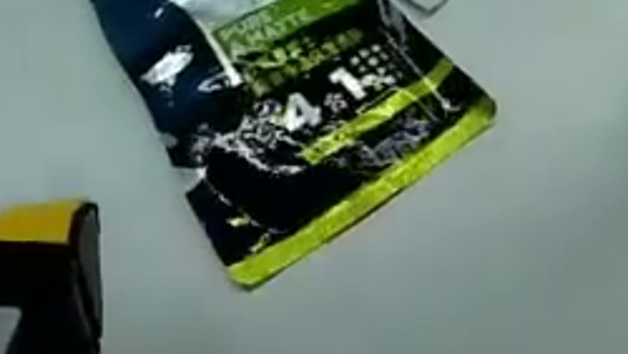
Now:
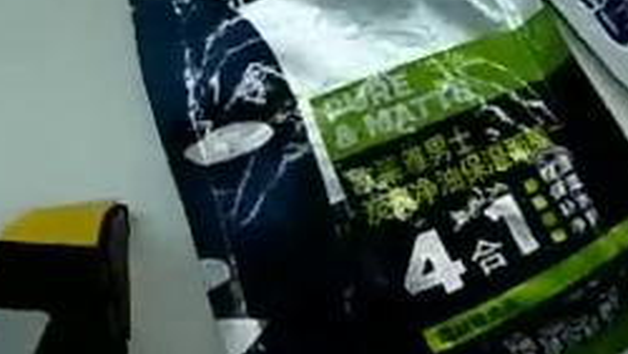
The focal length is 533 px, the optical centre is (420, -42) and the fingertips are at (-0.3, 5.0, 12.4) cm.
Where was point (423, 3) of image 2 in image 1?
out of view
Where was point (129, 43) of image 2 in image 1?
[93, 25]
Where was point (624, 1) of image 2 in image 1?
out of view
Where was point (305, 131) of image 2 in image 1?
[212, 50]
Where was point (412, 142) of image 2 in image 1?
[277, 45]
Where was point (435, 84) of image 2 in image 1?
[287, 13]
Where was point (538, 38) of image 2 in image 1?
out of view
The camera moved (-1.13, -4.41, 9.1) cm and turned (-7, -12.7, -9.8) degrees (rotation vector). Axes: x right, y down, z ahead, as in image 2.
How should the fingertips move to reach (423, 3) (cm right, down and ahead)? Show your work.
In image 1: out of view, so can't triangulate
Estimated depth ~ 16.1 cm
Right of the camera = (x - centre x) * depth / focal length = (423 - 420) * 16.1 / 533 = 0.1 cm
Down from the camera = (y - centre y) * depth / focal length = (3 - (-42)) * 16.1 / 533 = 1.4 cm
Offset = (right, down, depth) - fingertips = (0.1, 1.4, 16.1) - (-0.3, 5.0, 12.4) = (0.4, -3.6, 3.7) cm
Between the fingers? no
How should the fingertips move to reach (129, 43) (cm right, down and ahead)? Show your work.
In image 1: (93, 25)
Lens distortion: too large to triangulate
Estimated depth ~ 14.3 cm
Right of the camera ~ -8.8 cm
Down from the camera ~ 2.6 cm
Offset = (right, down, depth) - fingertips = (-8.8, 2.6, 14.3) - (-0.3, 5.0, 12.4) = (-8.5, -2.4, 1.9) cm
Between the fingers? no
